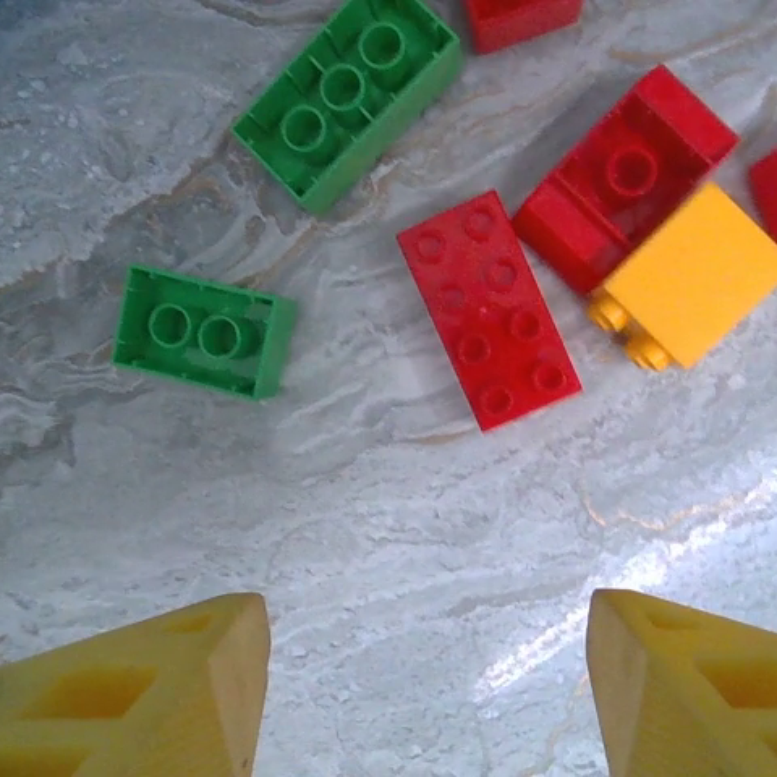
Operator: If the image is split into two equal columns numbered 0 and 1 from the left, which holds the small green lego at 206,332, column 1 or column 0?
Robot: Column 0
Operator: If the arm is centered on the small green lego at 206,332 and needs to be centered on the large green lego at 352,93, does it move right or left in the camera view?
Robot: Right
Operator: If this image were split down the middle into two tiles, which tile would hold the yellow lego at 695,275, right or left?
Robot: Right
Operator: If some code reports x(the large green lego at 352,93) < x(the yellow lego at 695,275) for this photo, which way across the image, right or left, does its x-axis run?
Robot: Right
